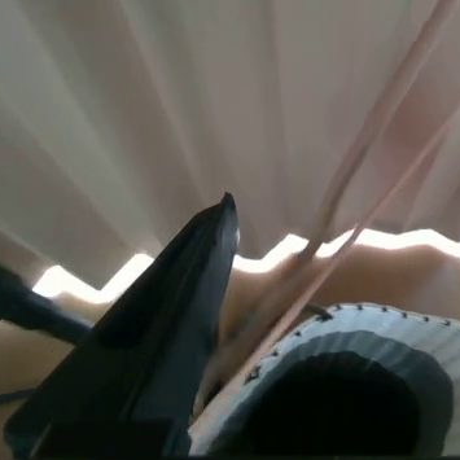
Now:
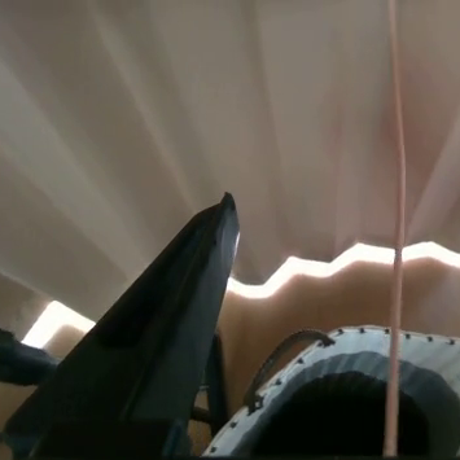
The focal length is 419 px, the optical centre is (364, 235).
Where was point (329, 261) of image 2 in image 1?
[328, 241]
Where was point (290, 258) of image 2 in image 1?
[289, 236]
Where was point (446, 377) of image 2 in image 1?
[439, 359]
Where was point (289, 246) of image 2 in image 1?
[288, 225]
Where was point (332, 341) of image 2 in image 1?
[330, 316]
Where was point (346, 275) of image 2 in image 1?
[344, 257]
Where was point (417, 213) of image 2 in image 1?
[417, 201]
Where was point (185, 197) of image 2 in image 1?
[192, 174]
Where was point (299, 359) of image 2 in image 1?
[297, 332]
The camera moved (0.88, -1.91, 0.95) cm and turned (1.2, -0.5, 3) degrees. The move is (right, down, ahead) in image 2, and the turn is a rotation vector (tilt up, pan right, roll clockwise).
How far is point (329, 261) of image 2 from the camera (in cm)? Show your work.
In image 1: (328, 241)
Lens distortion: small
Corrected for the turn = (328, 241) rotated by (-1.2, 0.5, -3) degrees = (332, 252)
Parallax in y = 252 - 261 = -9 px, too small to triangulate
Depth: about 115.1 cm
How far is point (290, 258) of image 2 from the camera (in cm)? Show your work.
In image 1: (289, 236)
Lens distortion: small
Corrected for the turn = (289, 236) rotated by (-1.2, 0.5, -3) degrees = (293, 249)
Parallax in y = 249 - 258 = -9 px, too small to triangulate
Depth: about 107.0 cm
